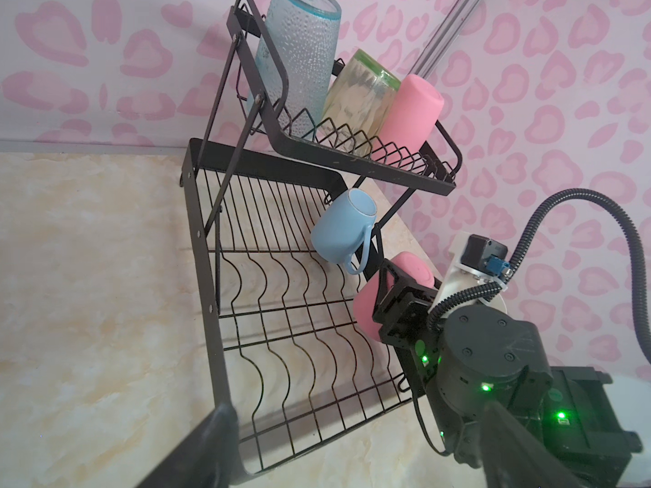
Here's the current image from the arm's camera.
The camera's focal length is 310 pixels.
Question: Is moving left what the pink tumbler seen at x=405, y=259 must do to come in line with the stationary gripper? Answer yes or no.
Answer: yes

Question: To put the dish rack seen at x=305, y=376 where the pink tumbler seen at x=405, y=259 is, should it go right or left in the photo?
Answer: right

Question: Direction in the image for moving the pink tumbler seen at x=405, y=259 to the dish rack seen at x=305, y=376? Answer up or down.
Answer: down

